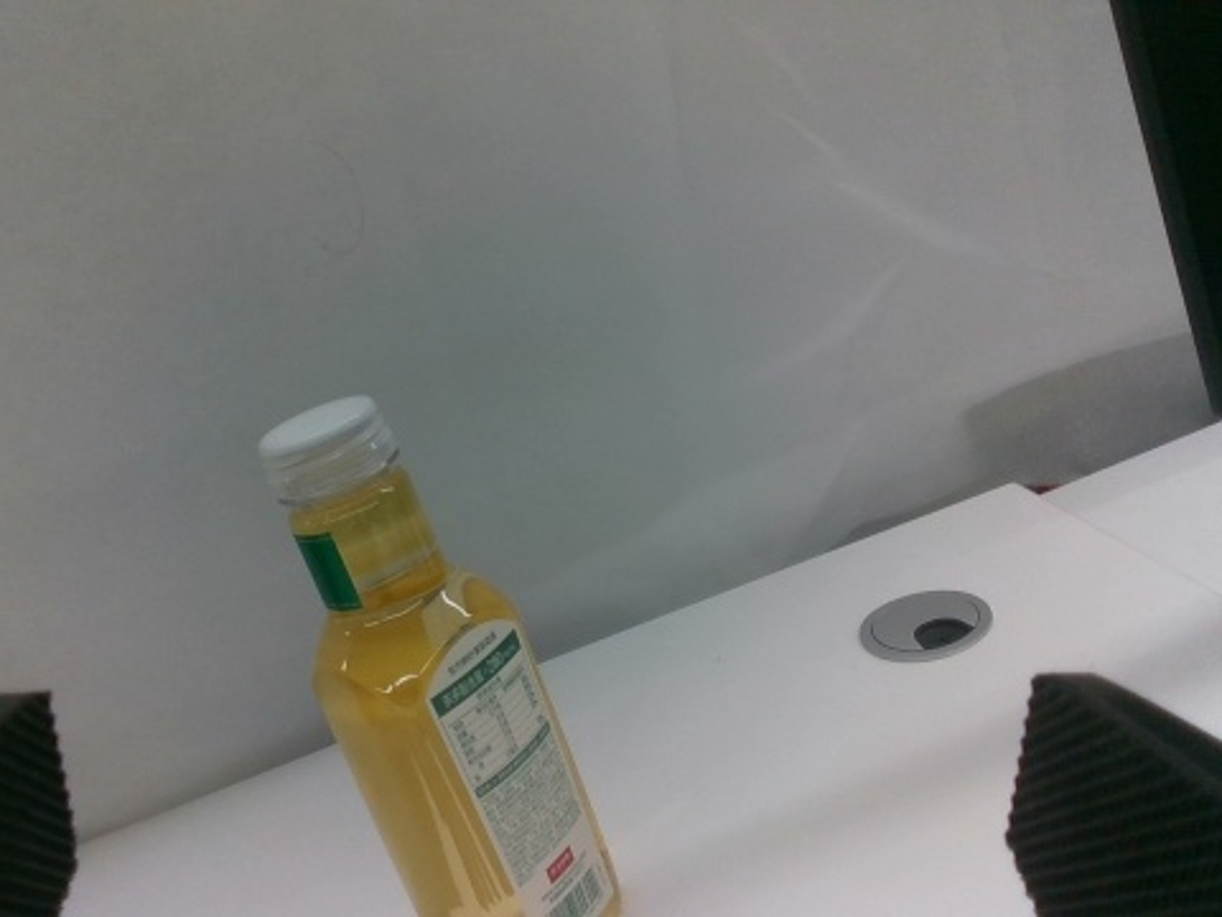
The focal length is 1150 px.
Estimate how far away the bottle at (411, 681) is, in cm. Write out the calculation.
Physical span ≈ 6.6 cm
Edge pixels: (327, 713), (524, 639)
Apparent span = √((524 − 327)² + (713 − 639)²) = 210 px
Depth = focal length × physical span / apparent span = 1150 × 6.6 / 210 = 36.1 cm
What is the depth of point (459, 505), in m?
0.595
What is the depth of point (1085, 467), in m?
0.672
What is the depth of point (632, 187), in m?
0.573
